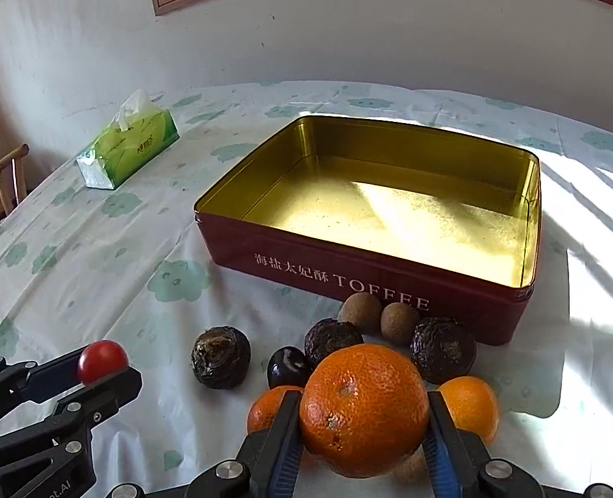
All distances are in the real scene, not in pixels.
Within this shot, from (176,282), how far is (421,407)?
0.233 metres

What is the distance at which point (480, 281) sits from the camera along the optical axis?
0.545 feet

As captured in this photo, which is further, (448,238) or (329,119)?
(329,119)

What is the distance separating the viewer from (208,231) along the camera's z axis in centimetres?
25.6

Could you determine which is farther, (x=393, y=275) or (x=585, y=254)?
(x=585, y=254)

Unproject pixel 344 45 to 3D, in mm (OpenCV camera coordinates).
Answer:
(61, -423, 655)

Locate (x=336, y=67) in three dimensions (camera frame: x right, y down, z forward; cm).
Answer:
(4.9, -38.9, 69.5)

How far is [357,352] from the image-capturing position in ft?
0.333

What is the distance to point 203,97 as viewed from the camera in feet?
2.199

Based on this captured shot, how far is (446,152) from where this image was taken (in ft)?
1.011

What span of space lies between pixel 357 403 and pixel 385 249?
18.7 cm

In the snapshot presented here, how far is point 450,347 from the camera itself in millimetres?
172

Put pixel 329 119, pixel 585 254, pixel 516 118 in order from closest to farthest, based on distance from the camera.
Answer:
pixel 585 254
pixel 329 119
pixel 516 118

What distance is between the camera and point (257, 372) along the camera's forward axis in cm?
20.5

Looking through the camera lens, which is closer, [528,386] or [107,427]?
[528,386]

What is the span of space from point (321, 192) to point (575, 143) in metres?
0.352

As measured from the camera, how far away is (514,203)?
284 mm

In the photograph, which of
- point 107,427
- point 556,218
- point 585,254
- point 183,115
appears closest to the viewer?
point 107,427

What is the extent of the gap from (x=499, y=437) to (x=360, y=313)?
104 millimetres

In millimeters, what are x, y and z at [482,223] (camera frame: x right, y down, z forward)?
(142, -25, 271)

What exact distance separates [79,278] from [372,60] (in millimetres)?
630

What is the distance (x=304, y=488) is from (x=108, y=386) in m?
0.110

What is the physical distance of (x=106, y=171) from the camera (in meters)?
0.422
